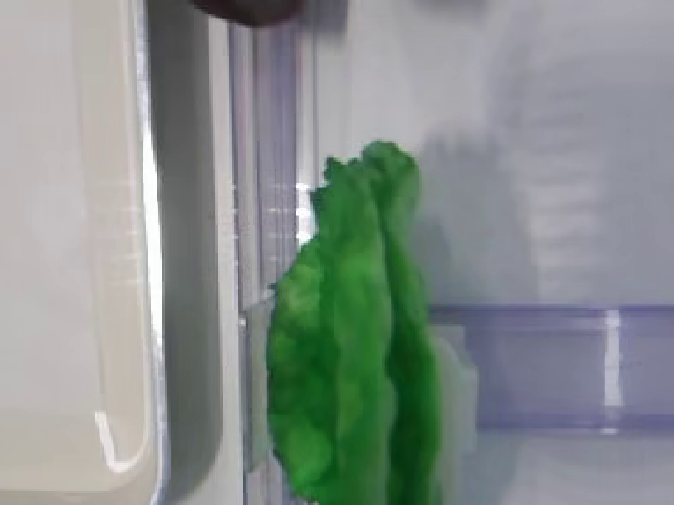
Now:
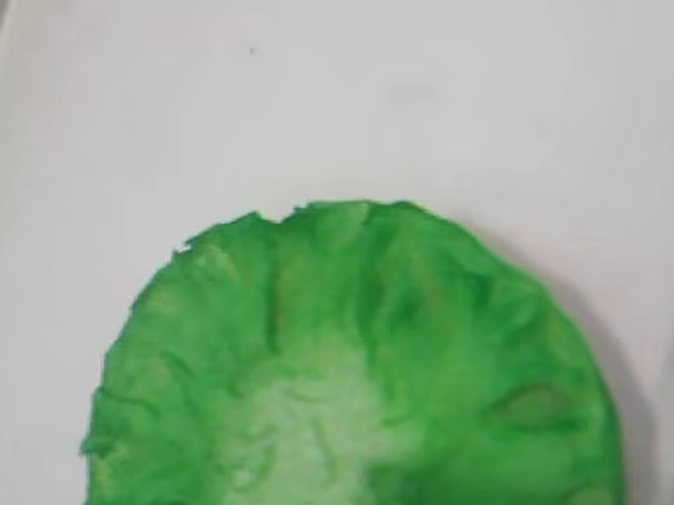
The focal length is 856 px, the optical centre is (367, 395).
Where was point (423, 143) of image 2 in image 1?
out of view
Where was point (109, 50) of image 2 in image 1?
out of view
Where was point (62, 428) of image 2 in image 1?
out of view
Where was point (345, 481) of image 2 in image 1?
out of view
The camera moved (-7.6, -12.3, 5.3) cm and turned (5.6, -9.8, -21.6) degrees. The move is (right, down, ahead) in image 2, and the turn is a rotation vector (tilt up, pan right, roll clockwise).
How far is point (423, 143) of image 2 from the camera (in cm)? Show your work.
Match in image 1: out of view, so can't triangulate
Depth by eye: about 19.0 cm
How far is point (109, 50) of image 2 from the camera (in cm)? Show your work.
Match in image 1: out of view, so can't triangulate
Depth by eye: about 21.1 cm
